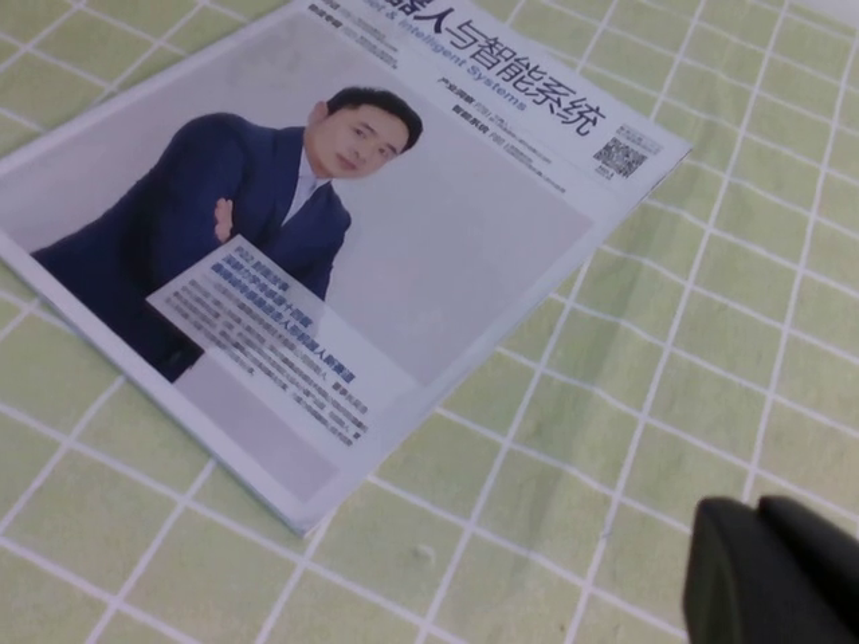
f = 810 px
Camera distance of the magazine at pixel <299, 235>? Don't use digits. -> Thirty-seven centimetres
